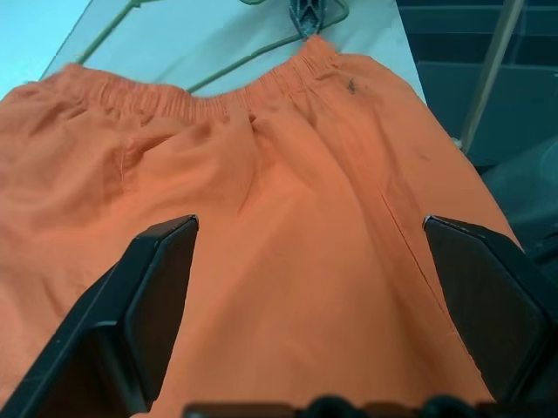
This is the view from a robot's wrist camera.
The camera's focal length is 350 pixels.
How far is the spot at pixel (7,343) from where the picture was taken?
7.2 in
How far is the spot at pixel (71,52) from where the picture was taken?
15.4 in
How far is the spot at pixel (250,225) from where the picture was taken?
7.8 in
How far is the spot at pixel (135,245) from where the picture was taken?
3.1 in
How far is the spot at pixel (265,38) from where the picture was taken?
12.5 in
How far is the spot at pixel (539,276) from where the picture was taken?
2.6 in
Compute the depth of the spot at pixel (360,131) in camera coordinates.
8.6 in
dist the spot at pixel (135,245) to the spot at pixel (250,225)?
4.8 in
